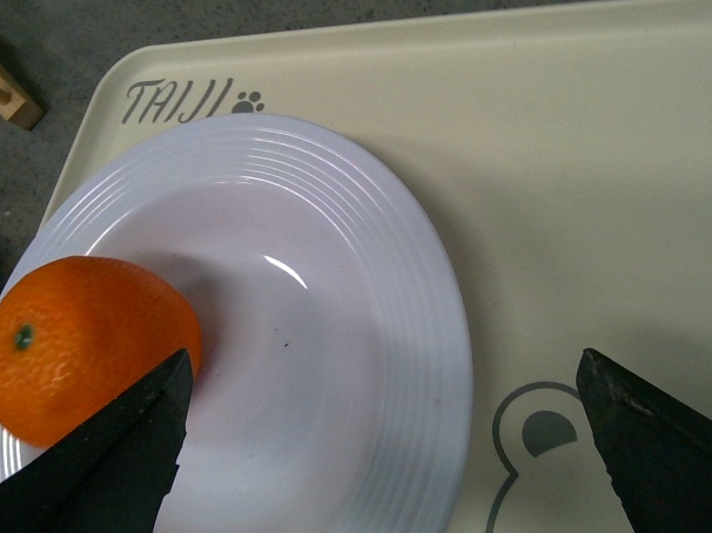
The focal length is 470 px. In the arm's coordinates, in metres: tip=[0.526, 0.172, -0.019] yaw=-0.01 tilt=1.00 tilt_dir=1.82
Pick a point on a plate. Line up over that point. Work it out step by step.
Plate: at (329, 418)
Where the gripper would land: (419, 392)
Offset right in the picture ≈ -0.036 m
Offset up in the picture ≈ -0.004 m
Picture right, in the arm's axes = (cos(yaw), sin(yaw)) = (cos(-0.01), sin(-0.01)) = (1.000, -0.010)
Picture up, in the arm's axes = (-sin(yaw), cos(yaw)) = (0.010, 1.000)
Move = offset right × picture right + offset up × picture up = -0.036 × (1.000, -0.010) + (-0.004) × (0.010, 1.000) = (-0.036, -0.004) m
Target = tip + move = (0.526, 0.172) + (-0.036, -0.004) = (0.490, 0.168) m
Distance to move = √((-0.036)² + (-0.004)²) = 0.036 m
Lined up before the move (within 0.02 m)? 0.036 ≥ 0.02, so no
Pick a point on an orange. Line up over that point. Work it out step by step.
Orange: at (84, 324)
Where the gripper would land: (419, 392)
Offset right in the picture ≈ -0.097 m
Offset up in the picture ≈ 0.019 m
Picture right, in the arm's axes = (cos(yaw), sin(yaw)) = (cos(-0.01), sin(-0.01)) = (1.000, -0.010)
Picture up, in the arm's axes = (-sin(yaw), cos(yaw)) = (0.010, 1.000)
Move = offset right × picture right + offset up × picture up = -0.097 × (1.000, -0.010) + 0.019 × (0.010, 1.000) = (-0.097, 0.020) m
Target = tip + move = (0.526, 0.172) + (-0.097, 0.020) = (0.429, 0.192) m
Distance to move = √((-0.097)² + 0.020²) = 0.099 m
Lined up before the move (within 0.02 m)? 0.099 ≥ 0.02, so no
